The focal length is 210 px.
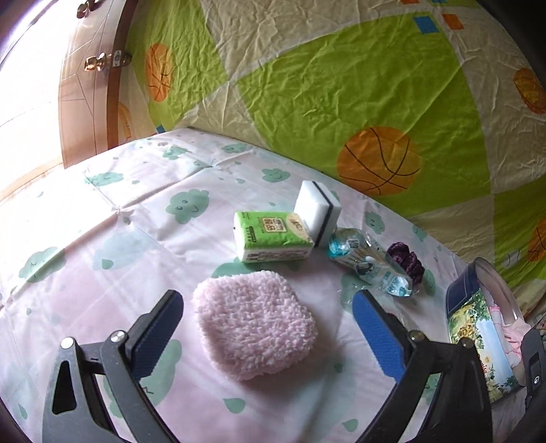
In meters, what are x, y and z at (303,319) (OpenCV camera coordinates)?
(0.025, 0.058, 0.130)

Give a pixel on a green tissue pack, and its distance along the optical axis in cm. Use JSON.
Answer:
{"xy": [271, 237], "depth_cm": 18.4}

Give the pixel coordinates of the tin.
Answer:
(478, 327)

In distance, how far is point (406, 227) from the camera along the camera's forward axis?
0.340 meters

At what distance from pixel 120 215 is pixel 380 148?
0.388 metres

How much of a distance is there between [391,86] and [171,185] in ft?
1.196

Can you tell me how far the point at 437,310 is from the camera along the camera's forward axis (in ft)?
0.640

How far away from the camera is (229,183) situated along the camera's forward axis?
11.26 inches

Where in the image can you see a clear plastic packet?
[370, 262]

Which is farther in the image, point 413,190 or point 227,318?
point 413,190

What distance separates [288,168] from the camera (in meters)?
0.384

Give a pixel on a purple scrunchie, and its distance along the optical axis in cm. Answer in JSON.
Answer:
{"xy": [408, 261], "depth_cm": 20.6}

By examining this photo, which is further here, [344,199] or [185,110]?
[185,110]

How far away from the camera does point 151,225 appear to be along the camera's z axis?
0.190 m

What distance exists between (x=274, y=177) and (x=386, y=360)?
315 mm

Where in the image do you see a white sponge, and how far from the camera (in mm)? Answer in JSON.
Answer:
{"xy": [317, 208], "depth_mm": 197}

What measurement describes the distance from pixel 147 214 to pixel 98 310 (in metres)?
0.119

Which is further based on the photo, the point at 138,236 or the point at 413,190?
the point at 413,190

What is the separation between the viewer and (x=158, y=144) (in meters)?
0.347

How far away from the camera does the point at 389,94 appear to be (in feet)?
0.764

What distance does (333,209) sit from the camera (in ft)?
0.645

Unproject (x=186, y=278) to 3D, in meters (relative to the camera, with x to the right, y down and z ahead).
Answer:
(-0.066, 0.037, 0.160)

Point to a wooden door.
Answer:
[89, 85]
